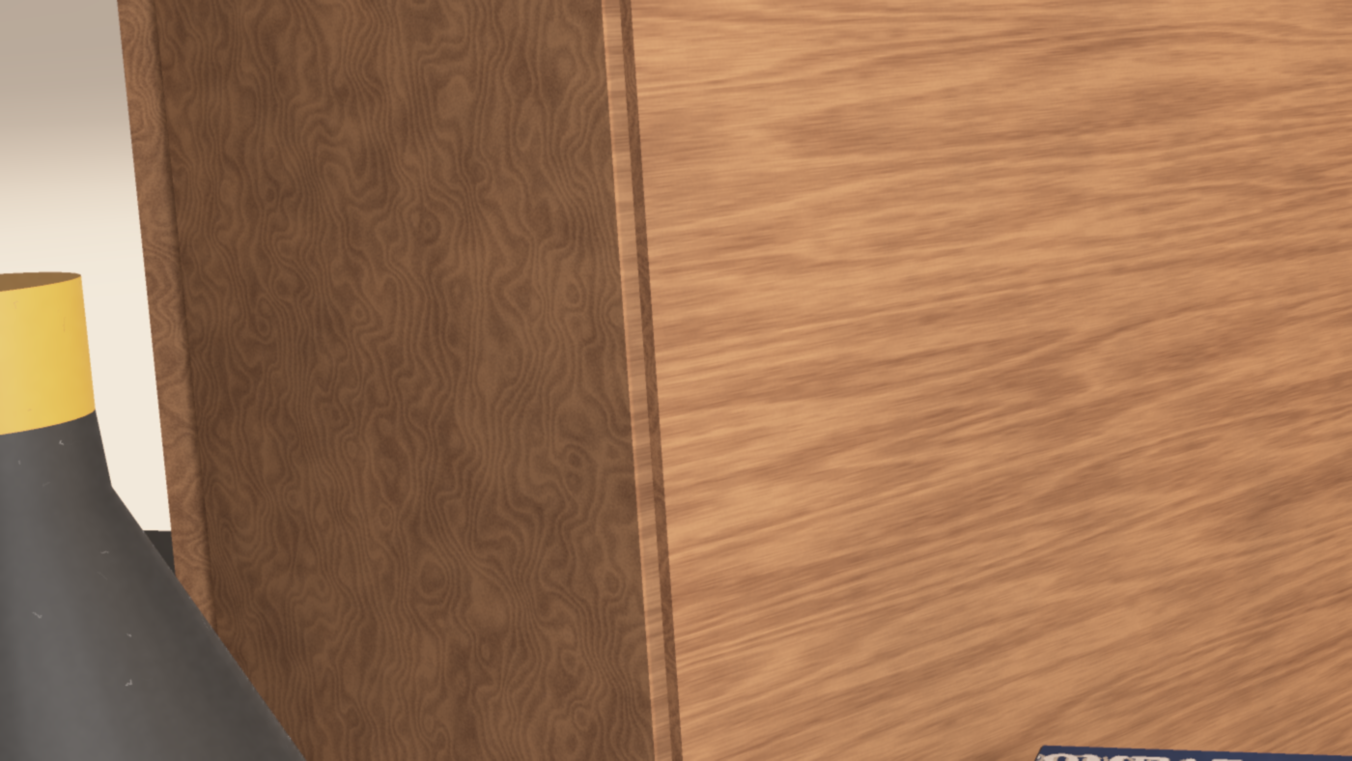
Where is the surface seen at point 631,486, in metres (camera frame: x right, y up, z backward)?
(-0.009, -0.022, -0.458)

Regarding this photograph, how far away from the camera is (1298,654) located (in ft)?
2.074

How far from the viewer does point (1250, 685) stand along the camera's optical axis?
24.24 inches

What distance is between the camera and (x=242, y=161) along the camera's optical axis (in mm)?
550

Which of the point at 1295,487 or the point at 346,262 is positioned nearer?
the point at 346,262

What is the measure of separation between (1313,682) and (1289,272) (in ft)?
0.400

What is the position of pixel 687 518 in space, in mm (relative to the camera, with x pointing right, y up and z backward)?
(2, -29, -462)

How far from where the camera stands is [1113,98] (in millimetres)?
555

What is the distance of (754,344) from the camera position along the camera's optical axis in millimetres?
473

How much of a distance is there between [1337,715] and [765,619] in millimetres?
250

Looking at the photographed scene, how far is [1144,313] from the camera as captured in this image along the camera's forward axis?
1.871 ft

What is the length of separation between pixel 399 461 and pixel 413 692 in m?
0.058

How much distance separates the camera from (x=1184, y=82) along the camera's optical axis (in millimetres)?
576

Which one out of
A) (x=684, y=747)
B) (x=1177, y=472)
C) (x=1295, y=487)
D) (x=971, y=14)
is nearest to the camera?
(x=684, y=747)

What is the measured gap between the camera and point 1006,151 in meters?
0.527

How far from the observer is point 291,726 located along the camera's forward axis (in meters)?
0.574

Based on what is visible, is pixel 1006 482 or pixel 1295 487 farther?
pixel 1295 487

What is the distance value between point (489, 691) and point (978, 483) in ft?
0.420

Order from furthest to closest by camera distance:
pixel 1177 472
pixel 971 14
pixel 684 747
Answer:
pixel 1177 472 > pixel 971 14 > pixel 684 747

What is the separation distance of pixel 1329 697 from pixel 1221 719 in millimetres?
57

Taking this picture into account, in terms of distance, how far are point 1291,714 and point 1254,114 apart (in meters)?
0.174

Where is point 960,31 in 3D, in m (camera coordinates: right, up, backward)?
(0.067, 0.082, -0.513)

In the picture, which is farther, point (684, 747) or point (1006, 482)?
point (1006, 482)
